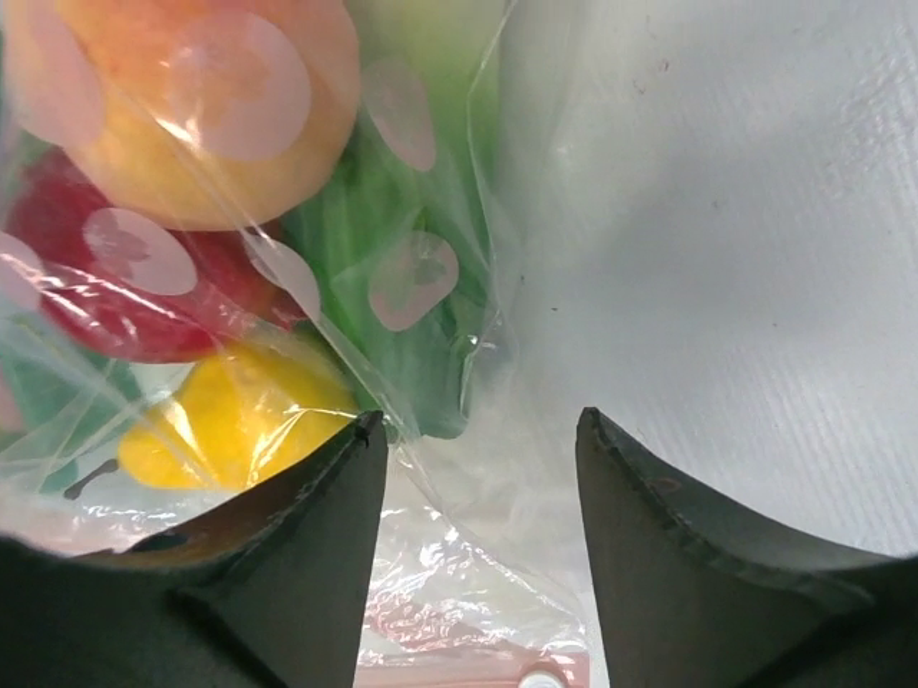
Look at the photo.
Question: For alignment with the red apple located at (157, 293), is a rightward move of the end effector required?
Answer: No

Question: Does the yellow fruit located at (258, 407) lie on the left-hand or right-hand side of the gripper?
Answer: Left

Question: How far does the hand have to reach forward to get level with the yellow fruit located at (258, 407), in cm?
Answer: 3.4 centimetres

